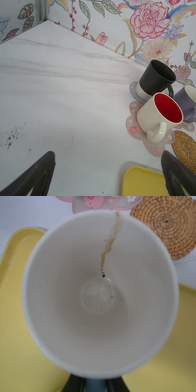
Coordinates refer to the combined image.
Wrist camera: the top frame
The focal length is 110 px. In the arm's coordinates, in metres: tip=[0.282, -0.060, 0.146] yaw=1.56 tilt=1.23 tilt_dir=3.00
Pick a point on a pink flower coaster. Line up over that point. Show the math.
Pink flower coaster: pixel (156, 147)
Where the gripper would land: (79, 181)
Offset right in the image ≈ 0.189 m
Offset up in the image ≈ 0.071 m
Image right, in the arm's axes = (cos(yaw), sin(yaw)) = (cos(1.56), sin(1.56)) = (0.011, 1.000)
Image up, in the arm's axes = (-sin(yaw), cos(yaw)) = (-1.000, 0.011)
Move = offset right * image right + offset up * image up = 0.189 * (0.011, 1.000) + 0.071 * (-1.000, 0.011) = (-0.069, 0.190) m
Goal = tip + move = (0.282, -0.060) + (-0.069, 0.190) = (0.213, 0.130) m
Distance to move = sqrt((-0.069)^2 + 0.190^2) = 0.202 m
Lined up before the move (within 0.02 m)? 0.202 >= 0.02, so no
